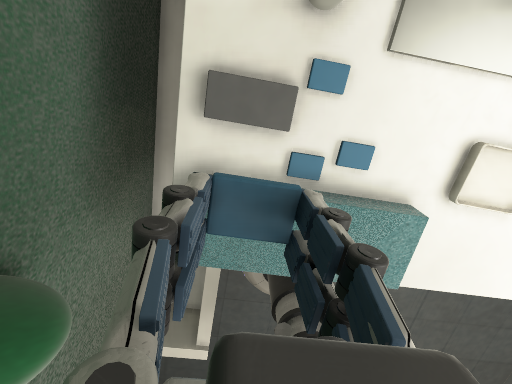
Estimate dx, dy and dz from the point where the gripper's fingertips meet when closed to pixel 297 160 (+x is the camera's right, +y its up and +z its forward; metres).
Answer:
(0.065, 0.070, 0.256)

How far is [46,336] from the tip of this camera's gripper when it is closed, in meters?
0.282

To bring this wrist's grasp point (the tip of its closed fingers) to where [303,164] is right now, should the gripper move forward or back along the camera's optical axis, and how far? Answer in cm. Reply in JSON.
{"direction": "forward", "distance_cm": 25.9}

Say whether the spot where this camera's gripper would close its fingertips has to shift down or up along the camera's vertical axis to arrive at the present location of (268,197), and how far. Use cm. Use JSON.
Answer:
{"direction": "up", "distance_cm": 2.0}

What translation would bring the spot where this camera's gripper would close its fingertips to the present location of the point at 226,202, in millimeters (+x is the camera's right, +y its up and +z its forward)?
(-14, 17, 6)

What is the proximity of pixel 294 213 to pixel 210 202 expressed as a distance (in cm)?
4.9

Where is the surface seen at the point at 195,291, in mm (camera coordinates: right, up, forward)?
(-264, -433, 1170)

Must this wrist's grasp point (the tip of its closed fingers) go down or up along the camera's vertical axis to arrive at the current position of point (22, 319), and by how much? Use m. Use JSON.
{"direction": "down", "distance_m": 0.108}

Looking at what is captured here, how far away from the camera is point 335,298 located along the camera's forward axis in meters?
0.116

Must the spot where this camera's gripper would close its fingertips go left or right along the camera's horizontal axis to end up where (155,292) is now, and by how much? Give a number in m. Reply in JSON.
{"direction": "left", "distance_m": 0.022}

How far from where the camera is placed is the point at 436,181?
43.5 cm

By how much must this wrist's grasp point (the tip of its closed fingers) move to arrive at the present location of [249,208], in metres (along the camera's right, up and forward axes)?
(-0.001, 0.013, 0.008)

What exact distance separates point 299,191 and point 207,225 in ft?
0.189

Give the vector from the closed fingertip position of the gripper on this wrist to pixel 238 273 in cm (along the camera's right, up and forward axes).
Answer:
(-9.6, -43.5, 136.0)

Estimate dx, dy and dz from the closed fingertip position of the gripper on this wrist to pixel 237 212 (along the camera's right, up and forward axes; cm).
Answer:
(-0.8, 1.1, 0.8)

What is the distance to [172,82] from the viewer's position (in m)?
0.870

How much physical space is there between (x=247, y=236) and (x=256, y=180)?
0.116 feet

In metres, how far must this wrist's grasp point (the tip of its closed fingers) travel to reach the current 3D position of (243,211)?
0.015

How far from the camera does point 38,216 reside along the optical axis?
40.7 cm

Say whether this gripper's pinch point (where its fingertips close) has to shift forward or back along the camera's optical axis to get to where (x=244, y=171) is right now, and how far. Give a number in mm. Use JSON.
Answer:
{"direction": "forward", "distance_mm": 267}
